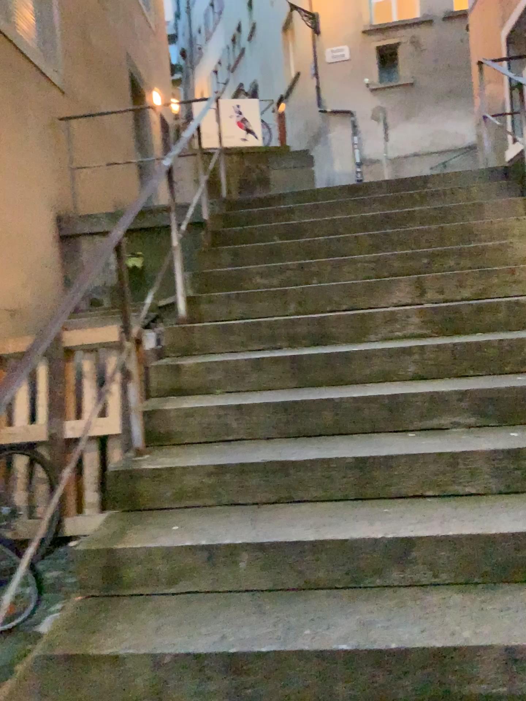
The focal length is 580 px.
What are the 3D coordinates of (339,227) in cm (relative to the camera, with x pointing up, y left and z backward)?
(82, -55, -413)

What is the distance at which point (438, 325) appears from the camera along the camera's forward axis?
289 centimetres

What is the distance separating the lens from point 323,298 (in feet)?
10.8

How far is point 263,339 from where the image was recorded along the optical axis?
3.01 meters

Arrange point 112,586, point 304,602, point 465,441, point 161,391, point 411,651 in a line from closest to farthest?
point 411,651
point 304,602
point 112,586
point 465,441
point 161,391

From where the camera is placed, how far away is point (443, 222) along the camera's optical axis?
4.04 metres

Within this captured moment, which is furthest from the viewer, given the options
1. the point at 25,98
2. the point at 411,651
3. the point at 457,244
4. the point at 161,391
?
the point at 25,98

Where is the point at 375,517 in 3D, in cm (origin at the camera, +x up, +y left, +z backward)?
(-58, -38, -193)

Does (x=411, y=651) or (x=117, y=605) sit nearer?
(x=411, y=651)

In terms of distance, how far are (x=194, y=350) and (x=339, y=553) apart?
1455 millimetres

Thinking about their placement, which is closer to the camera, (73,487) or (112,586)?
(112,586)

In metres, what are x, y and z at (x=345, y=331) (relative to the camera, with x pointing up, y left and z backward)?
(0.06, -0.43, -2.97)

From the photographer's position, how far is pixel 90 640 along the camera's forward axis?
5.34 ft

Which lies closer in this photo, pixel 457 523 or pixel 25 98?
pixel 457 523

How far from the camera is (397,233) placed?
3969 millimetres

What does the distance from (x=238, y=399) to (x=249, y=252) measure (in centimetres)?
159

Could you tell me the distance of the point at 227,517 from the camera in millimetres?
2021

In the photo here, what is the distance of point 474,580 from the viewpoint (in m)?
1.74

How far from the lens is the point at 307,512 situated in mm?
2008

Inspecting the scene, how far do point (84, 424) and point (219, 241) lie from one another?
165 cm

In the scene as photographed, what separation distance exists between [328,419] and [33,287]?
9.87ft

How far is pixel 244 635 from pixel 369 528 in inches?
20.3

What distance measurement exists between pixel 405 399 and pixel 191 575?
113cm
